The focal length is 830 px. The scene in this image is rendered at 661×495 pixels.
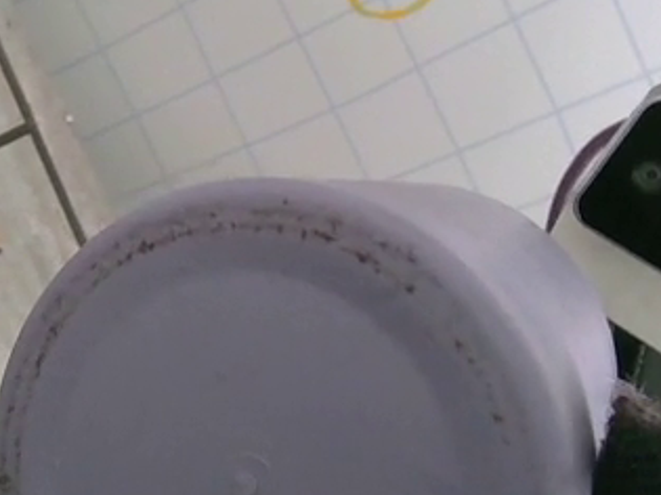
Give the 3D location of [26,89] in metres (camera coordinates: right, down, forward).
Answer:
(-0.247, -0.128, 0.634)

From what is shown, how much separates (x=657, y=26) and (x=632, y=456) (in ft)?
2.12

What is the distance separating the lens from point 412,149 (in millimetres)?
728

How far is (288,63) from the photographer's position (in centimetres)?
72.0

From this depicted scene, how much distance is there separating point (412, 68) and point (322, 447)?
0.64 meters

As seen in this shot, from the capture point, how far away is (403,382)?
8.9 centimetres

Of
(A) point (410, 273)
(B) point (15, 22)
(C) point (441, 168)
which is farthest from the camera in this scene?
(C) point (441, 168)

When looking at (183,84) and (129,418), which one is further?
(183,84)

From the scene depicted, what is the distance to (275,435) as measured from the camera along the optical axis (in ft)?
0.30

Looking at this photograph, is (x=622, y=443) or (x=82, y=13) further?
(x=82, y=13)

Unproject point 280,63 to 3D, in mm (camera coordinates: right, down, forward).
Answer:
(-45, -162, 721)

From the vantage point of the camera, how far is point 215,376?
0.304 ft

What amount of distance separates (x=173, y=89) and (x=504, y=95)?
290 millimetres

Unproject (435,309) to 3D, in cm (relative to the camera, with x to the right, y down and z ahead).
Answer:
(1.0, 0.6, 8.8)

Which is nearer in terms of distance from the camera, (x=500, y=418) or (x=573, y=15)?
(x=500, y=418)

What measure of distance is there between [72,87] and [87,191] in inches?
5.40

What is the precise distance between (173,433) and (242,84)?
2.171 ft

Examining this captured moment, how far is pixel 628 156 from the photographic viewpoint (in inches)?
9.19

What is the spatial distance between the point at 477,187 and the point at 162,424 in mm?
657

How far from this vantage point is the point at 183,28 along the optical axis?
0.72 metres

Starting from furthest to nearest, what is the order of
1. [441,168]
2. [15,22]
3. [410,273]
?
[441,168] > [15,22] > [410,273]

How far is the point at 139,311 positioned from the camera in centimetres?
9.3

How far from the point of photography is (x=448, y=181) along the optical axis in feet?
2.40
